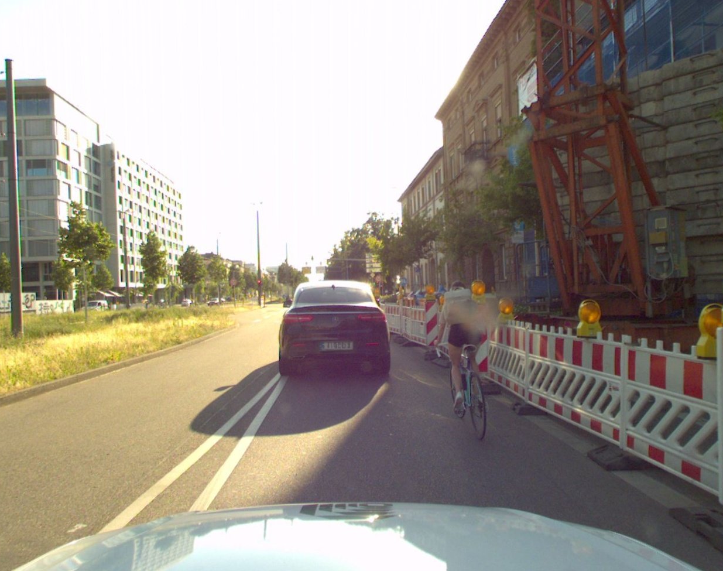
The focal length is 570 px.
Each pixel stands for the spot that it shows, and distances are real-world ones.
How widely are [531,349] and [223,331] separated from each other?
15.8m

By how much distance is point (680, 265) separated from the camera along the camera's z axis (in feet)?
28.7

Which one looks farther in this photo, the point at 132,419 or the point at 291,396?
the point at 291,396

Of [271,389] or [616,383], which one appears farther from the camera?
[271,389]

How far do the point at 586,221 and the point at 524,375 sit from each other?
11.7 feet

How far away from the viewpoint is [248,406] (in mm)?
7457

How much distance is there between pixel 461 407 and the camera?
606cm

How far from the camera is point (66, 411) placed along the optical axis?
289 inches

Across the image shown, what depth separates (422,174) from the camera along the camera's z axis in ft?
173

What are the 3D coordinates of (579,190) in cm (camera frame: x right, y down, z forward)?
(342, -149, 914)

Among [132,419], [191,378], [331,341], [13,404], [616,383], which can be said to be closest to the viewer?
[616,383]

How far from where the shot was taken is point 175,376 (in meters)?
10.3

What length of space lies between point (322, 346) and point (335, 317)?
0.56 metres

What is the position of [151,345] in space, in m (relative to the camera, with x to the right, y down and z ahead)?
(-5.78, 1.63, 15.30)

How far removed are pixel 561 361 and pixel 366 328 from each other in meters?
3.83

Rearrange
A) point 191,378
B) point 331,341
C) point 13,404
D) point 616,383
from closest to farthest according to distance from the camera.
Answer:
point 616,383 → point 13,404 → point 331,341 → point 191,378

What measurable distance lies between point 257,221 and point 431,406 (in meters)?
61.8

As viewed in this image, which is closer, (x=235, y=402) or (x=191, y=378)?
(x=235, y=402)

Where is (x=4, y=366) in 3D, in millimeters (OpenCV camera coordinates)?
(-6628, 1489, 10222)

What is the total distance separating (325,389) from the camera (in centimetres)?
890

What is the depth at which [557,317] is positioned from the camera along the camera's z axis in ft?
36.5

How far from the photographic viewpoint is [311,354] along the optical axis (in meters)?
9.47

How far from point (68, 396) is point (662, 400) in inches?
311
